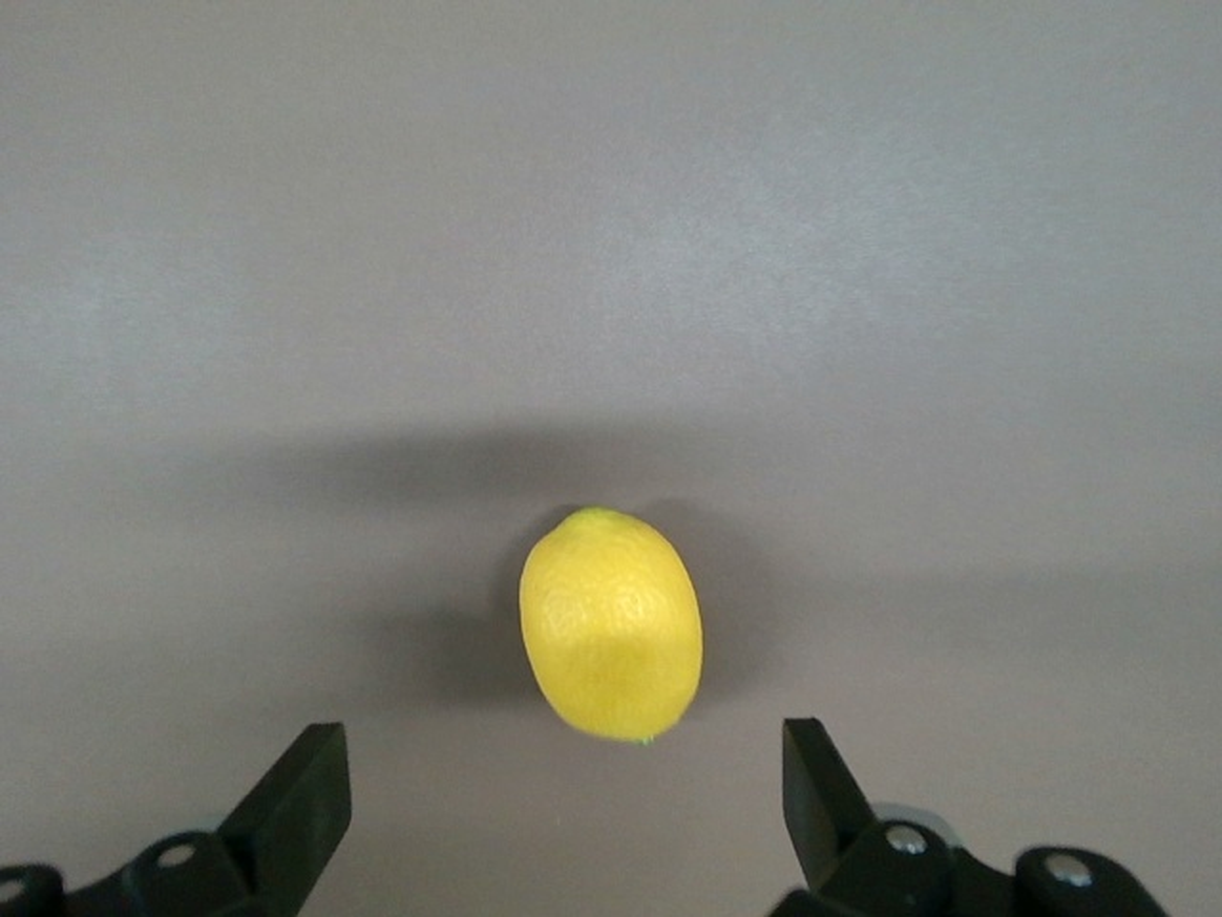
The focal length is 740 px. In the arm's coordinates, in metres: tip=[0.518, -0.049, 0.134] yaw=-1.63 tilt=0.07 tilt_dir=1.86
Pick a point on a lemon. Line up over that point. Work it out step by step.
Lemon: at (608, 597)
Going straight down, the gripper lands at: (596, 606)
Gap right in the image ≈ 0.003 m
Gap up in the image ≈ 0.003 m
Image right, in the arm's axes = (cos(yaw), sin(yaw)) = (cos(-1.63), sin(-1.63)) = (-0.059, -0.998)
Image up, in the arm's axes = (-sin(yaw), cos(yaw)) = (0.998, -0.059)
Move = gap right * image right + gap up * image up = 0.003 * (-0.059, -0.998) + 0.003 * (0.998, -0.059) = (0.003, -0.003) m
Target = tip + move = (0.518, -0.049) + (0.003, -0.003) = (0.521, -0.052) m
Length of the move = sqrt(0.003^2 + (-0.003)^2) = 0.004 m
Lined up before moving (within 0.02 m)? 0.004 < 0.02, so yes
